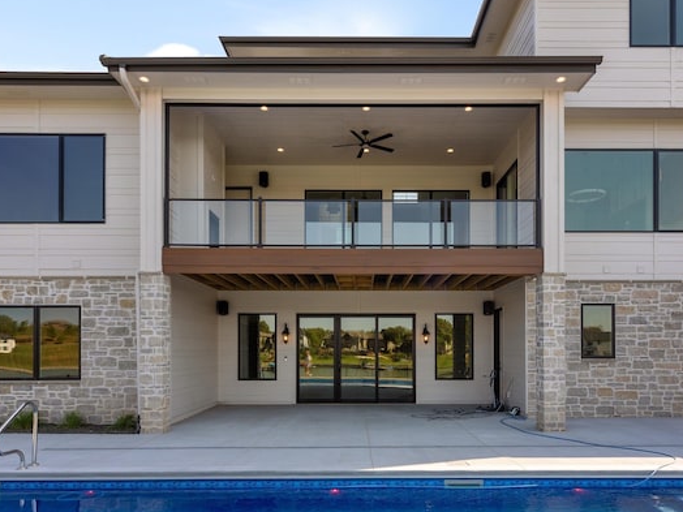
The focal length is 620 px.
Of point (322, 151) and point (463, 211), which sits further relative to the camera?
point (322, 151)

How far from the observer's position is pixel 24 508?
7.81 m

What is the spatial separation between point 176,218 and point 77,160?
2.60 metres

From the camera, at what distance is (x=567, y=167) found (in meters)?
12.3

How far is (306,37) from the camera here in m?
16.2

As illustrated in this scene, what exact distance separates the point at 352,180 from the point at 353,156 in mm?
816

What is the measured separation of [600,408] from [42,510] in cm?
976

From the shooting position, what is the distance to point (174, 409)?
466 inches

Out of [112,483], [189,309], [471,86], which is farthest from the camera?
[189,309]

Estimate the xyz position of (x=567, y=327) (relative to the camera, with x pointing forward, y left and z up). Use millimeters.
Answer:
(12267, -4482, -1420)

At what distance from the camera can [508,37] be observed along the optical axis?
13998mm

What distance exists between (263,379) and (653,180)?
9659mm

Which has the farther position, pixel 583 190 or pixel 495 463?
pixel 583 190

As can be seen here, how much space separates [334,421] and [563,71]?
7.56 meters

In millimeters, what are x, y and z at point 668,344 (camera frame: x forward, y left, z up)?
(12200, -6465, -1755)

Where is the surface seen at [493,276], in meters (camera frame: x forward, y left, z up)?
(12.04, -2.95, -0.40)

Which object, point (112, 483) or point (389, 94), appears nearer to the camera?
point (112, 483)

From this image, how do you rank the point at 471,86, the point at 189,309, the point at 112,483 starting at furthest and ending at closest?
the point at 189,309, the point at 471,86, the point at 112,483

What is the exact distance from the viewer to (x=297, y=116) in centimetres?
1224

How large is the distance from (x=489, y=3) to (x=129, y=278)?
9361 millimetres

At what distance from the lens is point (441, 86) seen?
10844mm

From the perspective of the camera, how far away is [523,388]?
12178 mm

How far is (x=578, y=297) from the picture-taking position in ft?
40.2
